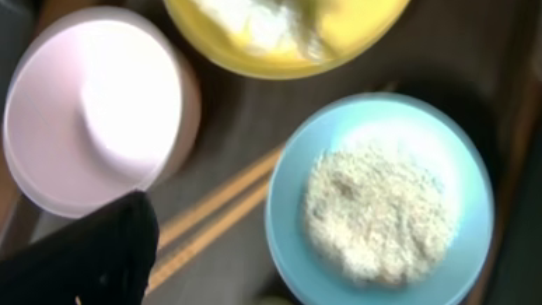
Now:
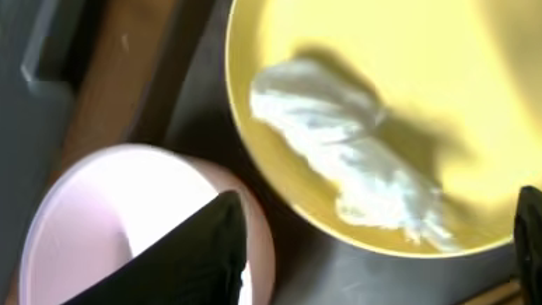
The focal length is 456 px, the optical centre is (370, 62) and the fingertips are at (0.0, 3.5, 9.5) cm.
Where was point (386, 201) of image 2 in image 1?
[274, 25]
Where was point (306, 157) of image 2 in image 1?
[217, 10]
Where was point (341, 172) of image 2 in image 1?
[242, 14]
